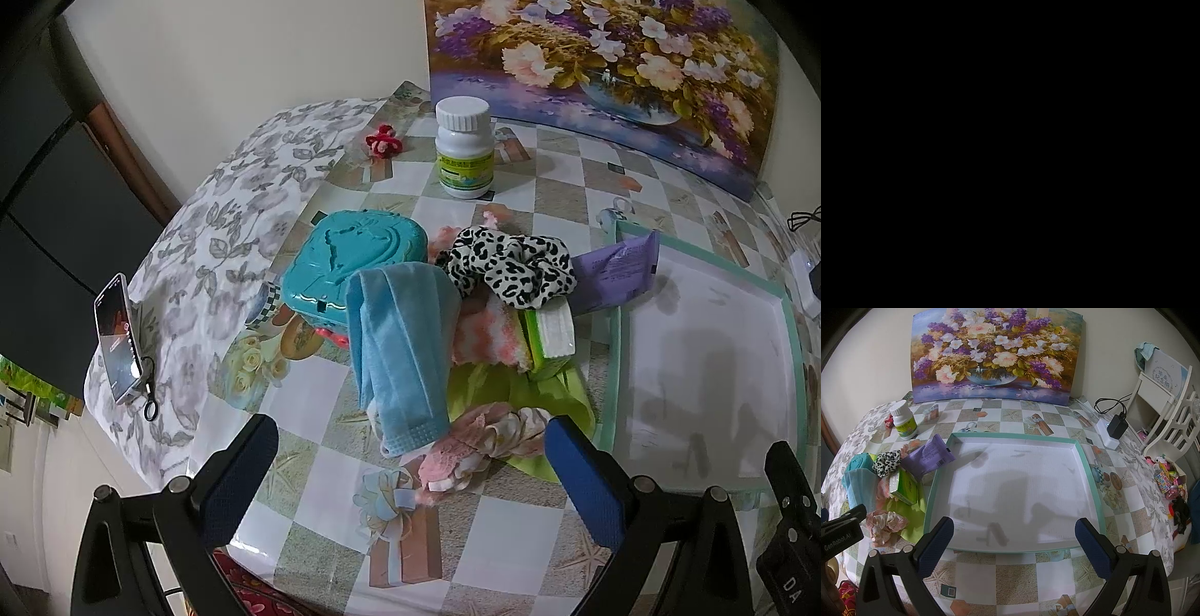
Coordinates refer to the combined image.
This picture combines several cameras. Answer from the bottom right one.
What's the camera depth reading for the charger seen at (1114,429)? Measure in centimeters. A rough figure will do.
34 centimetres

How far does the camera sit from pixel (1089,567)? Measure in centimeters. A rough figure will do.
17 centimetres

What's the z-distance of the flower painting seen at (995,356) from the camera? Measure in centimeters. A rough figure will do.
38 centimetres

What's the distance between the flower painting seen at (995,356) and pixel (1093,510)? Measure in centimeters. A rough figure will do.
51 centimetres

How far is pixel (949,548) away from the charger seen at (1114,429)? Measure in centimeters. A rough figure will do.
49 centimetres

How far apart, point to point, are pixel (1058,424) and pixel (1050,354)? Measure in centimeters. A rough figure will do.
25 centimetres

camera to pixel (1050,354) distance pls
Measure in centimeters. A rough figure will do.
37 centimetres

